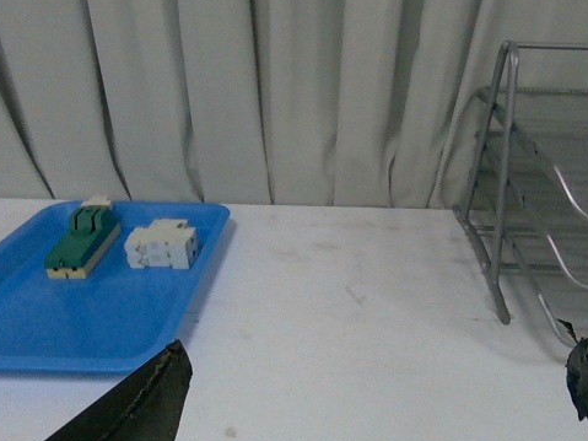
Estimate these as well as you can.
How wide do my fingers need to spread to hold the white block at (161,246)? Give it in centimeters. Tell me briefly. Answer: A grasp on the white block at (161,246) requires a jaw opening of about 9.0 centimeters.
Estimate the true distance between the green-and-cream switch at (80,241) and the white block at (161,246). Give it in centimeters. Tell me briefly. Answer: The distance from the green-and-cream switch at (80,241) to the white block at (161,246) is 11.3 centimeters.
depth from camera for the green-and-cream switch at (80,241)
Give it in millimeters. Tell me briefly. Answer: Along the camera's viewing axis, the green-and-cream switch at (80,241) is 630 millimeters out.
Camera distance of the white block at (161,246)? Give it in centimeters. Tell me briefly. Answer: The z-distance from the camera to the white block at (161,246) is 61.5 centimeters.
